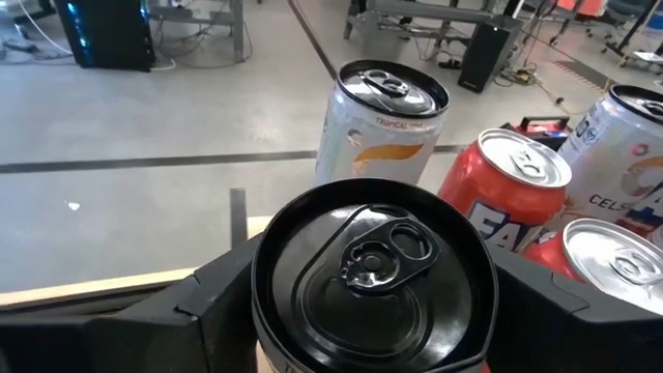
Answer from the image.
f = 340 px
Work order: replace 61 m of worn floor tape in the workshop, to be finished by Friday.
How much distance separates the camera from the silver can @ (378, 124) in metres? 0.14
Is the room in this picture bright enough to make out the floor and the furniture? Yes, the room is well lit, and the floor and furniture legs are easy to make out.
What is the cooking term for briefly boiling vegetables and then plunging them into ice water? Blanching
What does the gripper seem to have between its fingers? It has a drink can with a black top between its fingers.
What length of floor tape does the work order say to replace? The work order says to replace 61 m of floor tape.
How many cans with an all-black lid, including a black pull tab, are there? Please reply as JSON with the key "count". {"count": 1}
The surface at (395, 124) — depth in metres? 0.14
